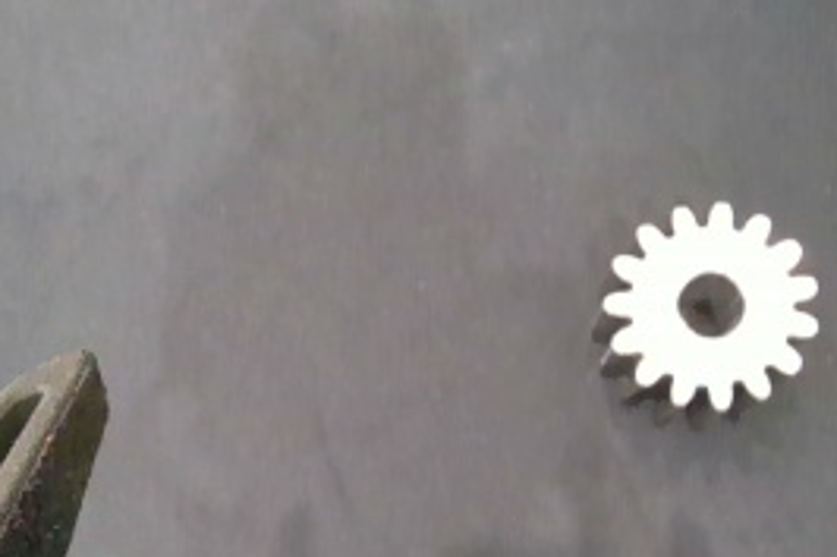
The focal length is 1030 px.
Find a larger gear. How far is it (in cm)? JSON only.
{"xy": [700, 344], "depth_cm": 24.4}
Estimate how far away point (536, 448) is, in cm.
27.6
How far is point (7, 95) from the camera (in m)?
0.29
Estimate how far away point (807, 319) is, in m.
0.24
